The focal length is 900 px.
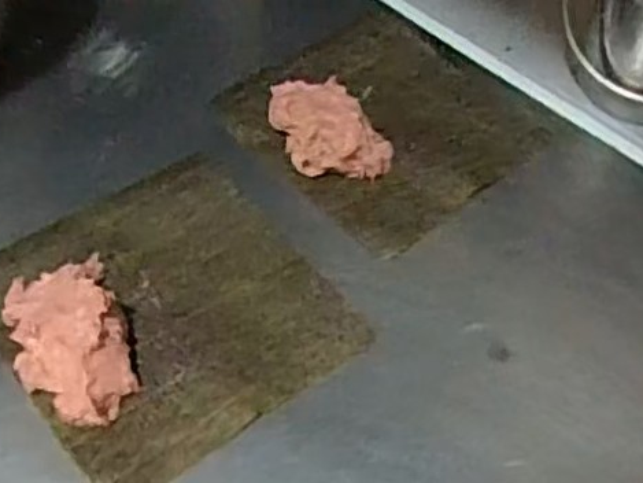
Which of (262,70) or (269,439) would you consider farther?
(262,70)

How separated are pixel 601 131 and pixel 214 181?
30.7cm

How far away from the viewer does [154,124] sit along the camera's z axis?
0.694 metres

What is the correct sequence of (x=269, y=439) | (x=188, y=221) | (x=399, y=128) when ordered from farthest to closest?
(x=399, y=128) > (x=188, y=221) > (x=269, y=439)

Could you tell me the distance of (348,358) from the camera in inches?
21.78

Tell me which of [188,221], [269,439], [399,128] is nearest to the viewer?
[269,439]

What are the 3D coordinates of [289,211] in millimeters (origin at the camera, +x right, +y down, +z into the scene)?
(-22, -20, 624)

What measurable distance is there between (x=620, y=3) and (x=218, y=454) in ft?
1.442

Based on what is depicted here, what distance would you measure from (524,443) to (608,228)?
0.603 ft

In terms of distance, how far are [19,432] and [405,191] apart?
0.305 m

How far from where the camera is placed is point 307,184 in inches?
25.39

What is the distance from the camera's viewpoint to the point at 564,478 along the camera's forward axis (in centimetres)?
51.3

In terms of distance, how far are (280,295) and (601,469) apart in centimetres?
21.9

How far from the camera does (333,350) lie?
55.6cm

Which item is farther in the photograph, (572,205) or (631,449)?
(572,205)

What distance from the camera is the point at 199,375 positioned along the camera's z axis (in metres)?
0.535

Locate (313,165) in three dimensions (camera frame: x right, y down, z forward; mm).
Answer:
(-6, -54, 636)

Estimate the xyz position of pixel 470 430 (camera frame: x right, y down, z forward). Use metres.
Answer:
(0.088, 0.112, 0.532)

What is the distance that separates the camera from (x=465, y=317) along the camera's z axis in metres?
0.581

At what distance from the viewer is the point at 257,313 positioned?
565 mm

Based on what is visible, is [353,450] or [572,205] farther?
[572,205]

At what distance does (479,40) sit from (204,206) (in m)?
0.302

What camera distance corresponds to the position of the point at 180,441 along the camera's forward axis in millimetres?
509
